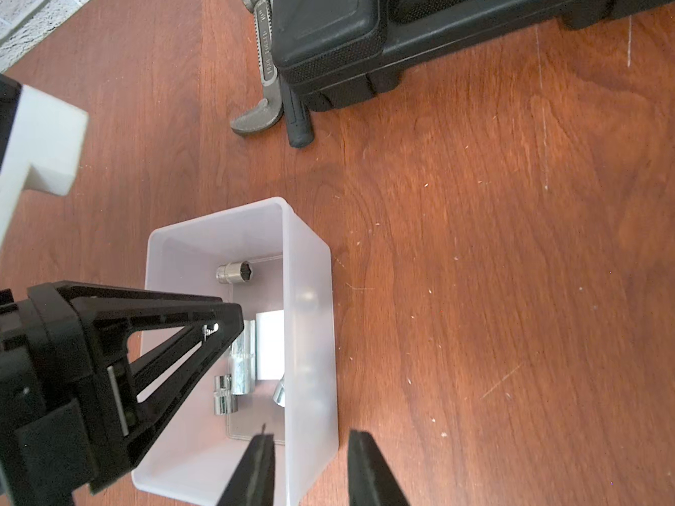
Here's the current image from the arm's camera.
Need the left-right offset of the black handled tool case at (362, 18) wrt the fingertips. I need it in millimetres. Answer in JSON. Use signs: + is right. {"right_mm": 25}
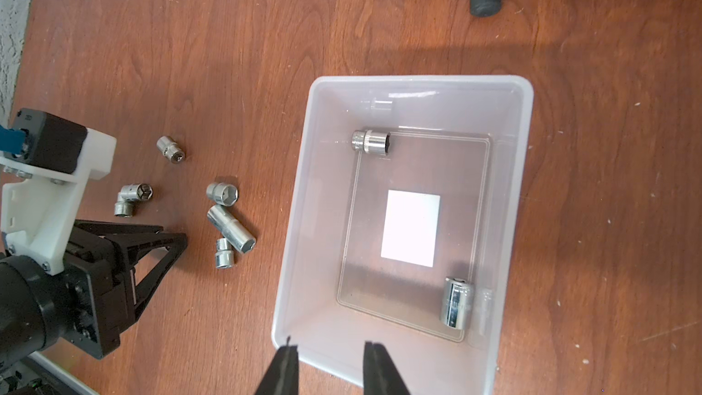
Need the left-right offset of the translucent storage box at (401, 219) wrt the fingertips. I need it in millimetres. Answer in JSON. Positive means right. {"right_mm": 46}
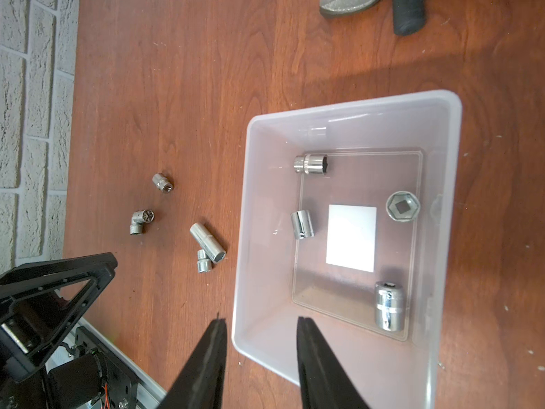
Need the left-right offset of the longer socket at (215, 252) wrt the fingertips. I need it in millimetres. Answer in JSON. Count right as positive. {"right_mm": -53}
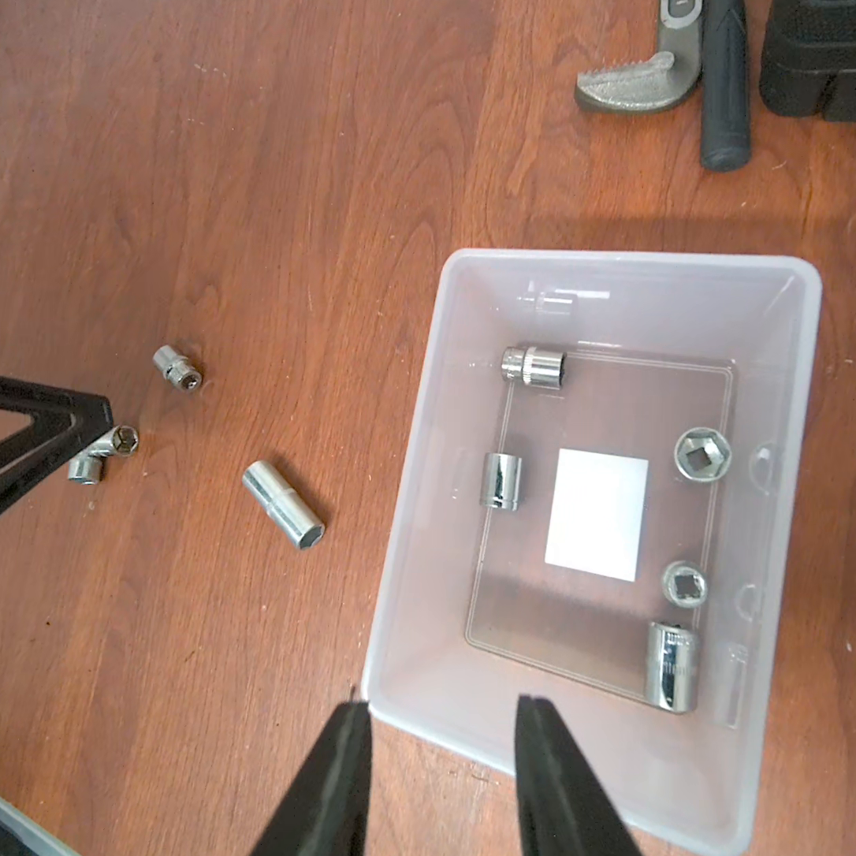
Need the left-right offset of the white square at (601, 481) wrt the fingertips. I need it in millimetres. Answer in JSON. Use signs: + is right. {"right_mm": 61}
